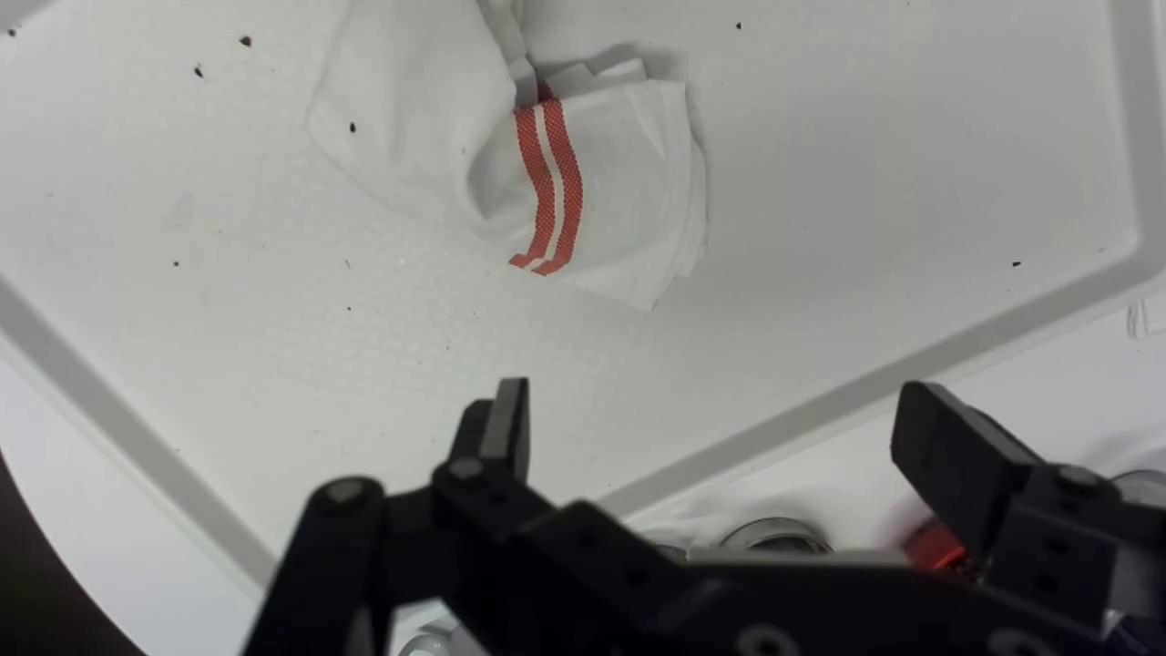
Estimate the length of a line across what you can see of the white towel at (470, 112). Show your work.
True size ≈ 22.5 cm
Opposite edges: (335, 46), (705, 227)
Size in the image = √((705 - 335)² + (227 - 46)²) = 412 px
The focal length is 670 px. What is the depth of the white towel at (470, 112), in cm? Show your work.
Distance = focal length × true size / size in the image = 670 × 22.5 / 412 = 36.6 cm
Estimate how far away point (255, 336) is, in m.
0.410
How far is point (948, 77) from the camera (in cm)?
37.8
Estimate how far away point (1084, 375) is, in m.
0.477
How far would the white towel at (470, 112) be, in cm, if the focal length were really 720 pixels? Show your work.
Distance = focal length × true size / size in the image = 720 × 22.5 / 412 = 39.3 cm
